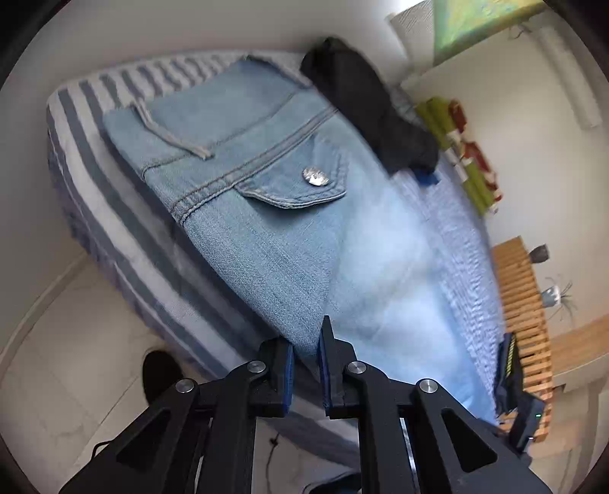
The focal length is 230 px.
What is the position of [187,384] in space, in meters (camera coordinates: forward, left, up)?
(0.065, 0.040, -0.043)

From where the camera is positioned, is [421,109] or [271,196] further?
[421,109]

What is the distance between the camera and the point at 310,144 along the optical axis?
19.4cm

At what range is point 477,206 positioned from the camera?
1.277 metres

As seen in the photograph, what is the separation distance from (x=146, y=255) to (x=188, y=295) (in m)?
0.035

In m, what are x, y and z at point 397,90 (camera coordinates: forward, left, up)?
(1.062, -0.535, 0.998)

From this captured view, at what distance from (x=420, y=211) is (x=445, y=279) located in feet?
0.444

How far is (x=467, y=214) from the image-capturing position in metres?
0.787

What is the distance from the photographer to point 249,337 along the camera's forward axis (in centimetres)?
13.4

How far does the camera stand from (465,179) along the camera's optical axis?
4.044 feet

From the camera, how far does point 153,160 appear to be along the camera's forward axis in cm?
11.6

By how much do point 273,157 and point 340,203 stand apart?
0.206 ft

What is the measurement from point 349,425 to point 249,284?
0.140 m

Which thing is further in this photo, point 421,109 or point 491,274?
point 421,109

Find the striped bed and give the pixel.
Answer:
[95,213]

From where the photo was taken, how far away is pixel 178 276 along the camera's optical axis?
0.403ft

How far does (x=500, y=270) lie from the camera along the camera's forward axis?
48.27 inches
